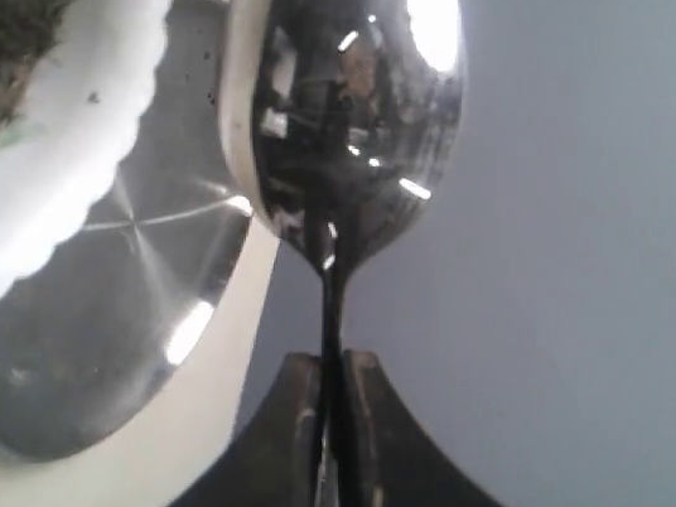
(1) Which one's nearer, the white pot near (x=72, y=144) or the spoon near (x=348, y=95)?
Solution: The spoon
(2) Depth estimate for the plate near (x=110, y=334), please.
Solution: 335 millimetres
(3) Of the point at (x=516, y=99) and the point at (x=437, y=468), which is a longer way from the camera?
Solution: The point at (x=516, y=99)
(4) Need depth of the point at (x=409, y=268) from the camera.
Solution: 743 millimetres
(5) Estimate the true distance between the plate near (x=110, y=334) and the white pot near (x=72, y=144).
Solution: 204 millimetres
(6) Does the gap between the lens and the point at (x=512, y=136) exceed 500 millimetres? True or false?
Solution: True
